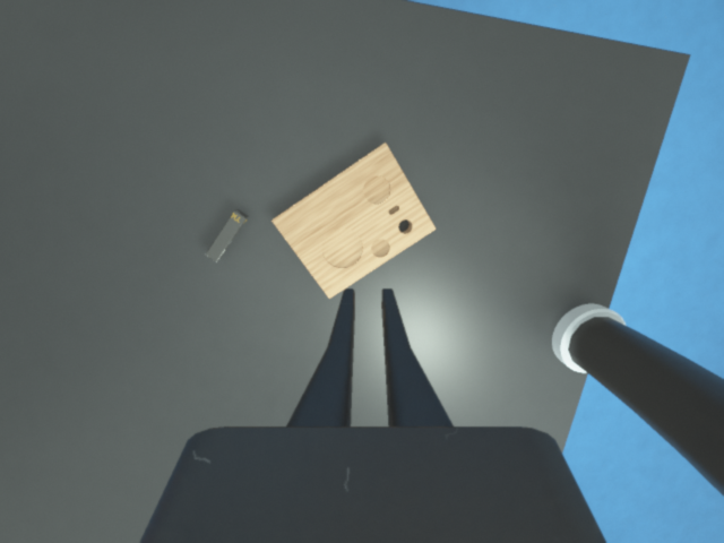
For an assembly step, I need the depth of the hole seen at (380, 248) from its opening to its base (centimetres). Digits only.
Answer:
0.5
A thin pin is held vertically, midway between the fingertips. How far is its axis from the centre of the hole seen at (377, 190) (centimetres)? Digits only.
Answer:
5.6
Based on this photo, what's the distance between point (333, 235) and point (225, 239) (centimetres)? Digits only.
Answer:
11.2
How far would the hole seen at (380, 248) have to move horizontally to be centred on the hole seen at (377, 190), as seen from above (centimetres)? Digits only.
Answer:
6.3
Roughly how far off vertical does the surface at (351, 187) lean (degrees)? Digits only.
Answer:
90
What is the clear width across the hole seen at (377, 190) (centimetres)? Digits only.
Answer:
2.9
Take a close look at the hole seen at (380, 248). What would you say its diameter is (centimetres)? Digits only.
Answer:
2.1
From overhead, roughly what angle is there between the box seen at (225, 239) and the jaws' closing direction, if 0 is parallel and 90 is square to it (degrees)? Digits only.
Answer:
52
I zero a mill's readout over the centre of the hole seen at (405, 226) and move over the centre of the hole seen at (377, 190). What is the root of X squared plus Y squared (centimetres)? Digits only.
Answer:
5.0
